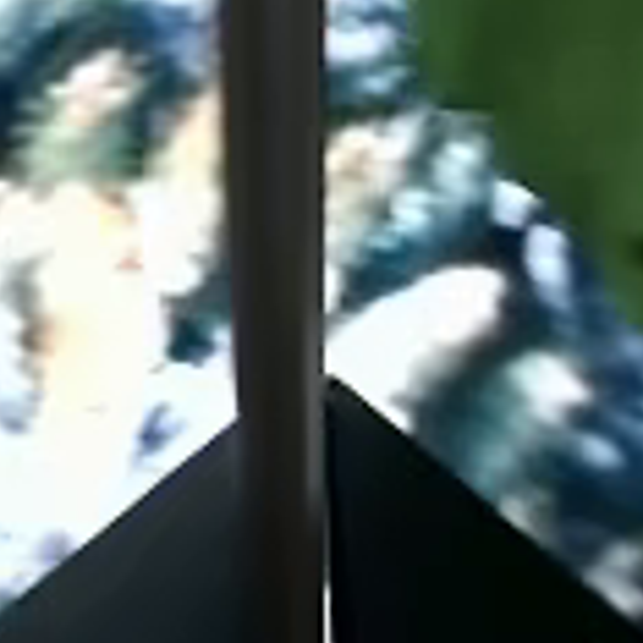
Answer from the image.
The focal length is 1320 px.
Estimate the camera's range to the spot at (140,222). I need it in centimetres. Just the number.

37.8

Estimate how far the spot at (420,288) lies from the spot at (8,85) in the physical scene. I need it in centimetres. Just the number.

13.3

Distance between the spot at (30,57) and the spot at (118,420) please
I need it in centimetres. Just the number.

10.7

